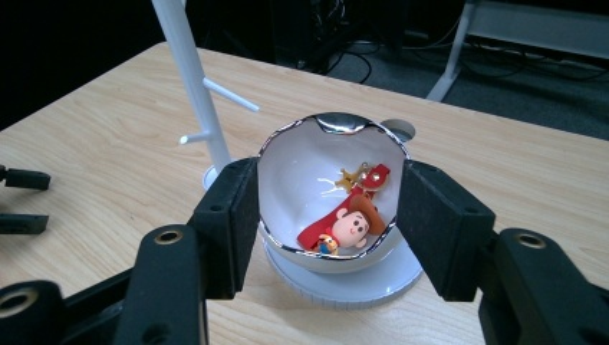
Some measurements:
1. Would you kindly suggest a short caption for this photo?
Gripper reaching around a bowl holding a toy keychain
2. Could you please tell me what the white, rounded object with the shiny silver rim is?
It is a bowl.
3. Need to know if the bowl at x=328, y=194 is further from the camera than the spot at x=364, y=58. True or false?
False
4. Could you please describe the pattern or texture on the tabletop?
The tabletop has a light wood-grain pattern.
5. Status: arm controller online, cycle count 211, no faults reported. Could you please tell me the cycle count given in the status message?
The cycle count is 211.
